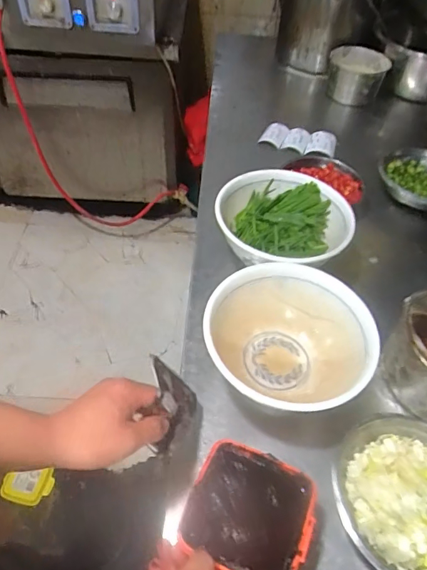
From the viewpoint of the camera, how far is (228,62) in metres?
1.306

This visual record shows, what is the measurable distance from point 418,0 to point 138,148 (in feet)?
3.085

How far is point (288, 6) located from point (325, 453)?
3.604 ft

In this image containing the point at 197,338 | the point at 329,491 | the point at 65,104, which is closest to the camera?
the point at 329,491

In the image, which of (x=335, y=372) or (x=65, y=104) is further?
(x=65, y=104)

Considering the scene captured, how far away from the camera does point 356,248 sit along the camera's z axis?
805 mm

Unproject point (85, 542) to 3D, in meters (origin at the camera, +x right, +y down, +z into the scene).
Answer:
(-0.334, 0.671, 1.137)

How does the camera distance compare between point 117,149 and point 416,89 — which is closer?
point 416,89

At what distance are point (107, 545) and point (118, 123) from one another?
129.4cm

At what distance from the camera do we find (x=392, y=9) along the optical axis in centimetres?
114.4

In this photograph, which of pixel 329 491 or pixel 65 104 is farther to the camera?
pixel 65 104

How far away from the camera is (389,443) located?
526mm

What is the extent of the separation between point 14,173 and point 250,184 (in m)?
1.400

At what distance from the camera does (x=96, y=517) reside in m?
1.190

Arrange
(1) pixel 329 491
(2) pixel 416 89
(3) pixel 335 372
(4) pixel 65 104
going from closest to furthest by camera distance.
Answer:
1. (1) pixel 329 491
2. (3) pixel 335 372
3. (2) pixel 416 89
4. (4) pixel 65 104

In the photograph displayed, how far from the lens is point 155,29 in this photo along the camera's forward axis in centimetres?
124.1

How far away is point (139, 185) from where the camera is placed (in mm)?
1741

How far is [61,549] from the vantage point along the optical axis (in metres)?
1.121

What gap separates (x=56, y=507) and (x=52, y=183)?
121.3cm

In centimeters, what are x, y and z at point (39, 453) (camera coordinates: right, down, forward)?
(-14.3, 13.9, 35.9)

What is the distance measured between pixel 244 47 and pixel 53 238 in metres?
1.031

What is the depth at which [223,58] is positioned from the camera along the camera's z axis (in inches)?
50.41

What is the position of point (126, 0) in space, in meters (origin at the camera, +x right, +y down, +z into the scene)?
(-0.234, -0.761, 1.165)
